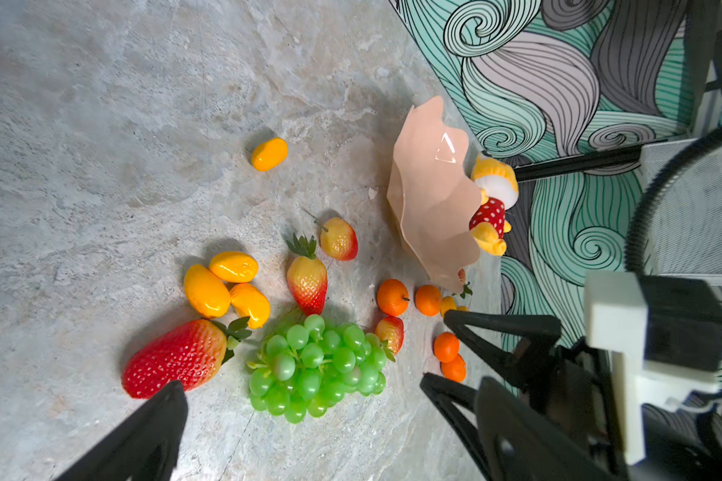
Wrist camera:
how far ahead along the gripper direction is the fruit bowl seen at (x=433, y=197)
Measure in inches. Just the number. -> 15.7
Exercise: find the lateral displacement from the fingertips to the fruit bowl seen at (x=433, y=197). Measure in inches. Just the number. Positive means right. -> +6.8
